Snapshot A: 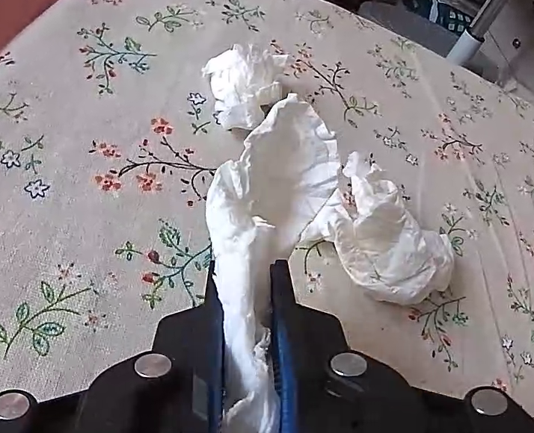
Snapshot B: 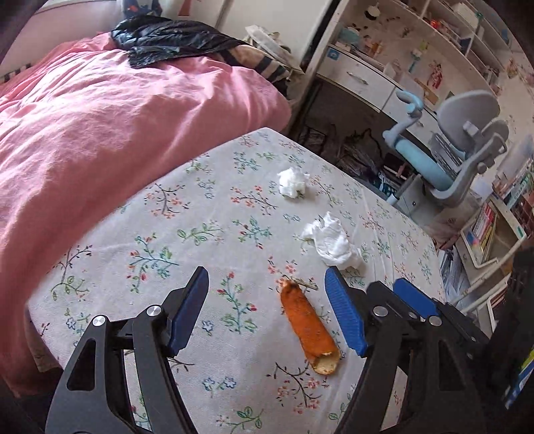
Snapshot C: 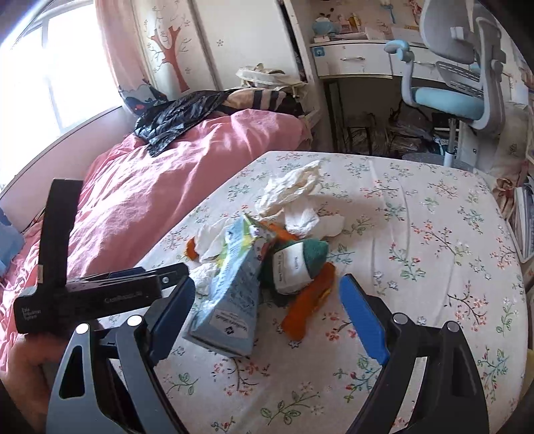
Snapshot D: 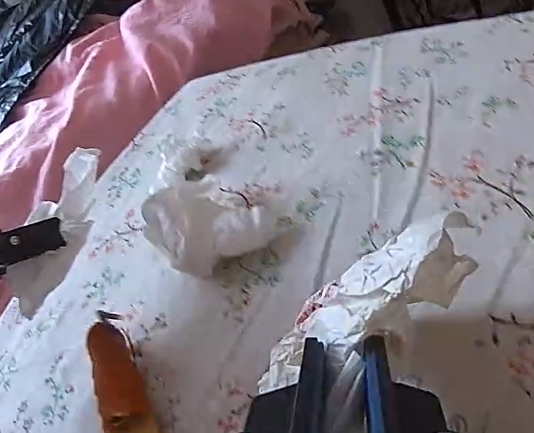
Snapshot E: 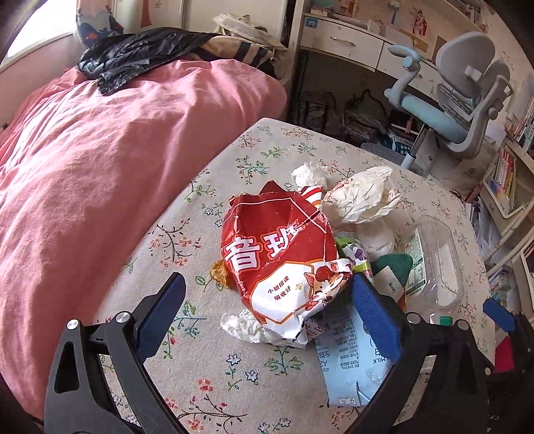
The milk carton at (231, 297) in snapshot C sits 13.5 centimeters from the camera.
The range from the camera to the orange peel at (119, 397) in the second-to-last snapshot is 21.8 centimeters.
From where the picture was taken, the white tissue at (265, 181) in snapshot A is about 13.3 centimeters away.
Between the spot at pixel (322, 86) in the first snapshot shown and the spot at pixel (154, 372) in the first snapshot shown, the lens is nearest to the spot at pixel (154, 372) in the first snapshot shown.
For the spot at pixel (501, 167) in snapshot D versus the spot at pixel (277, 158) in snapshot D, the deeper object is the spot at pixel (277, 158) in snapshot D.
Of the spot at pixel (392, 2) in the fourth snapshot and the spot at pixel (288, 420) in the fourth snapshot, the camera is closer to the spot at pixel (288, 420) in the fourth snapshot.
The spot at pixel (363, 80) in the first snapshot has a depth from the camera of 30.7 centimeters.
